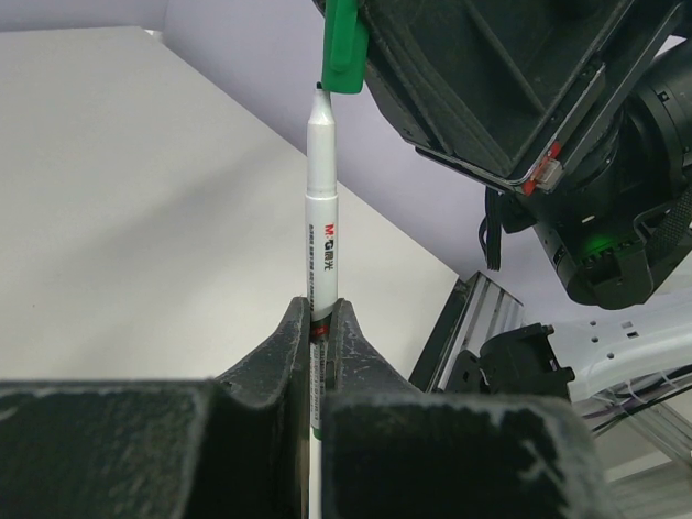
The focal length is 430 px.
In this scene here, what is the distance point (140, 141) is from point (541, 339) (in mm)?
537

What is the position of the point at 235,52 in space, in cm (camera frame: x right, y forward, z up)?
(-19.0, 73.8, 35.8)

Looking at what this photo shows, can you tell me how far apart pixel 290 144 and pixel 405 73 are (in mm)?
639

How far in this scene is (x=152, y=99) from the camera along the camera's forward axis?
63.4 centimetres

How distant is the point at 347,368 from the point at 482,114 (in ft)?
0.293

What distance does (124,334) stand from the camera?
389 mm

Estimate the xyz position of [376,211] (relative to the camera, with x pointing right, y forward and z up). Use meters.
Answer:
(0.054, 0.753, 0.083)

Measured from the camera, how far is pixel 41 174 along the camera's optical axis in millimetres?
459

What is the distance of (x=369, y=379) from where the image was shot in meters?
0.088

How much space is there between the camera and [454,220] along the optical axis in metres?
0.698

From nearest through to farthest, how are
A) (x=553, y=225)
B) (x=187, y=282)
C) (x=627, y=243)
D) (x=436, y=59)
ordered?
(x=436, y=59) < (x=627, y=243) < (x=553, y=225) < (x=187, y=282)

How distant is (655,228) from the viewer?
0.228 meters

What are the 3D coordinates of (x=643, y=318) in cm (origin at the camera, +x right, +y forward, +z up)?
(26.3, 37.8, -5.2)

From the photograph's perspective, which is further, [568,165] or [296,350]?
[568,165]

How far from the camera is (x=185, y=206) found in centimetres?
52.6

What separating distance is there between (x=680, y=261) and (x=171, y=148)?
566 millimetres

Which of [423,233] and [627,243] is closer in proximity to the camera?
[627,243]

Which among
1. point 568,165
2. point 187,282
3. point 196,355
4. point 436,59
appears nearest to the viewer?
point 436,59

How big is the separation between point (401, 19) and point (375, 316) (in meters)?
0.467

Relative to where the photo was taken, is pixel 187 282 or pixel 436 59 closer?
pixel 436 59

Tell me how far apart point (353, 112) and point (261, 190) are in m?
0.207

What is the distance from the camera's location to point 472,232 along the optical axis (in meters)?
0.695

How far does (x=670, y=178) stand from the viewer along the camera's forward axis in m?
0.209
